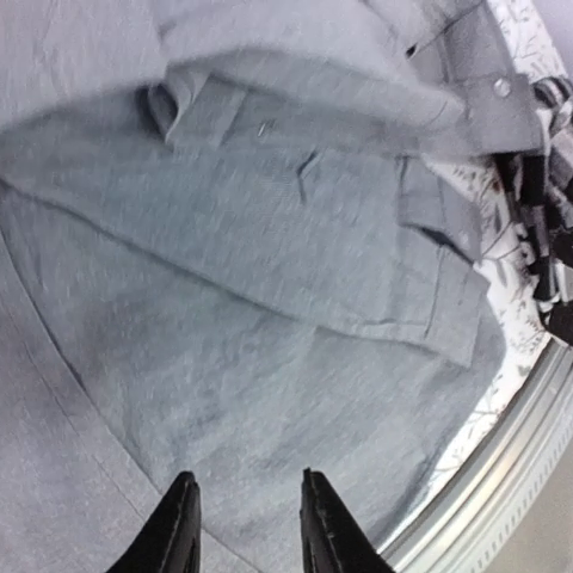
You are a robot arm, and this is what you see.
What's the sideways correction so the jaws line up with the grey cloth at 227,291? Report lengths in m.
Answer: Left by 0.010 m.
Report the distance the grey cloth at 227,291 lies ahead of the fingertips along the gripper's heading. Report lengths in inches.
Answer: 3.8 in.
